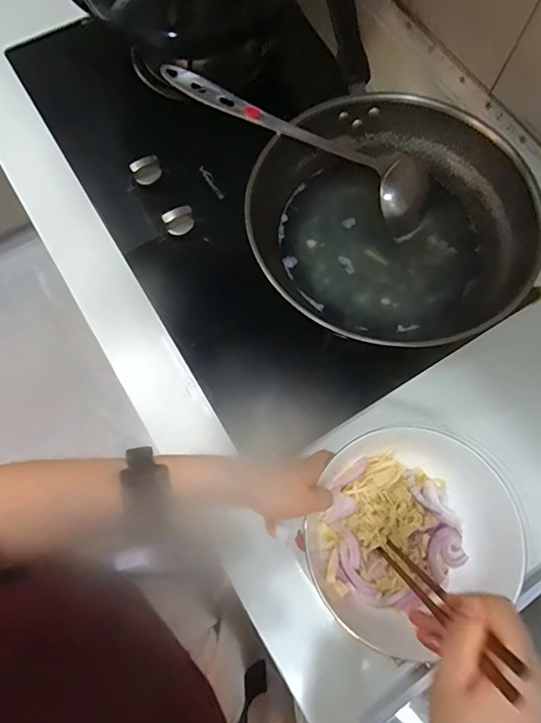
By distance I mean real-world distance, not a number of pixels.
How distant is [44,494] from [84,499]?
0.027 meters

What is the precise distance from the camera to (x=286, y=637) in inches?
19.95

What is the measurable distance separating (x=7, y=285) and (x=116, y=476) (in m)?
1.375

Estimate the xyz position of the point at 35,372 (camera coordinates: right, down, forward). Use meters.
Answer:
(-0.712, 0.032, 1.430)

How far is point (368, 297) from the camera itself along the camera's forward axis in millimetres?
541

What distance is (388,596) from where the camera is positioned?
0.471 meters

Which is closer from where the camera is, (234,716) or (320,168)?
(234,716)

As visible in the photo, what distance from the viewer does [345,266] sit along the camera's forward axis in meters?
0.545

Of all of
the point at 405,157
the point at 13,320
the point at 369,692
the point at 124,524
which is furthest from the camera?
the point at 13,320

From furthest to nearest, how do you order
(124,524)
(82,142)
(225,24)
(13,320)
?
(13,320)
(82,142)
(225,24)
(124,524)

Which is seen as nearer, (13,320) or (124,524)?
(124,524)

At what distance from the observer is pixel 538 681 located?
26.7cm

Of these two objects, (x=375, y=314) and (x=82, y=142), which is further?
(x=82, y=142)

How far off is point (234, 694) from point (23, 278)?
1439 mm

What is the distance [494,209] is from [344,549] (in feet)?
1.389

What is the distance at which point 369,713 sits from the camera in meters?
0.468

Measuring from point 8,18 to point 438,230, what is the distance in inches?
41.36

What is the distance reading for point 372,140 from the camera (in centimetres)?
58.3

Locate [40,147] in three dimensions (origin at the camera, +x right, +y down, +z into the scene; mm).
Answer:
(-655, -609, 1348)

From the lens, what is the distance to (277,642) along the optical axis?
50.5 cm

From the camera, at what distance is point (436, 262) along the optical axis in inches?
21.71

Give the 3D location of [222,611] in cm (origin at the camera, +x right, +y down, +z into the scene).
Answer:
(-5.1, 26.5, 50.2)

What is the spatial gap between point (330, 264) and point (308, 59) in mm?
403
